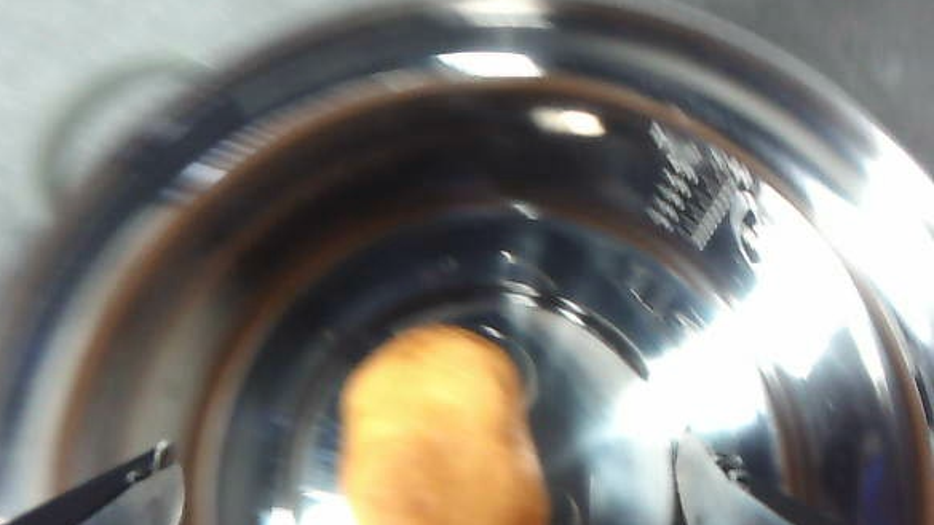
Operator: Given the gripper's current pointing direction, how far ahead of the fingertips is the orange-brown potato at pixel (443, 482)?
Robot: around 4.2 cm
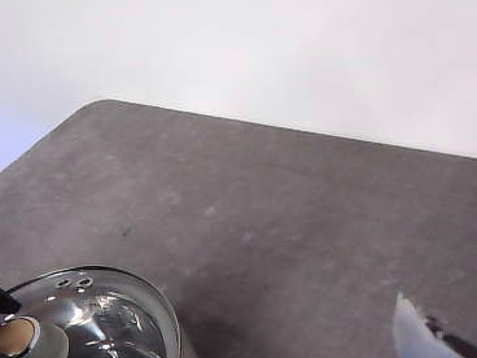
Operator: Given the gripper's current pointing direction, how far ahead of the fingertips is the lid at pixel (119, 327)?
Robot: around 35.6 cm
